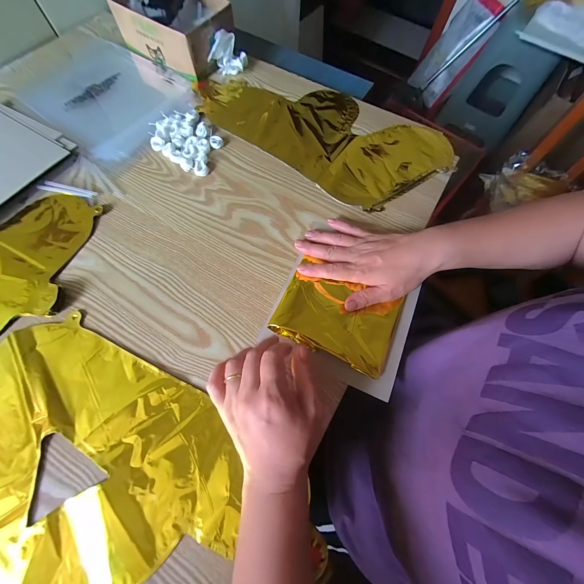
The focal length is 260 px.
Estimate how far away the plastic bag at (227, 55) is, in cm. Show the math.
Edges: (223, 29), (223, 75)
Physical size ≈ 8.4 cm
Apparent size = 75 − 29 = 46 px
Depth = focal length × physical size / apparent size = 260 × 8.4 / 46 = 47.5 cm
